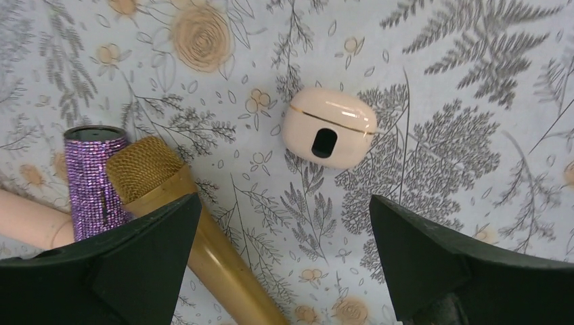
Query: what depth is the cream charging case located at (329, 122) at
Roughly is fine.
Result: approx. 6 inches
Query: Is the cream charging case located at (329, 122) more than 1.5 inches wide, edge to edge?
Result: yep
